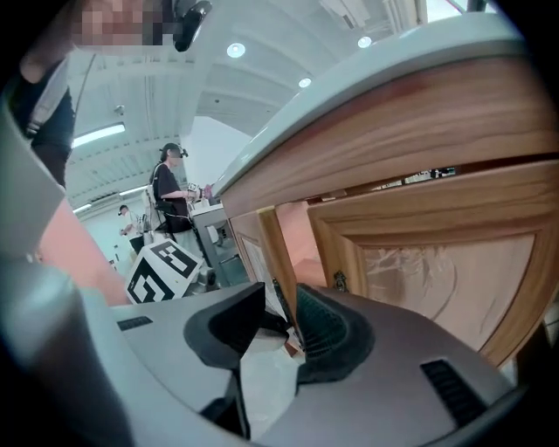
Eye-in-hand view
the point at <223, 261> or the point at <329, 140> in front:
the point at <329, 140>
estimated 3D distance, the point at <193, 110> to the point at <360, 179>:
2911 millimetres
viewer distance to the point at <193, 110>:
1667 millimetres
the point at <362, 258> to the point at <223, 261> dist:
921 millimetres
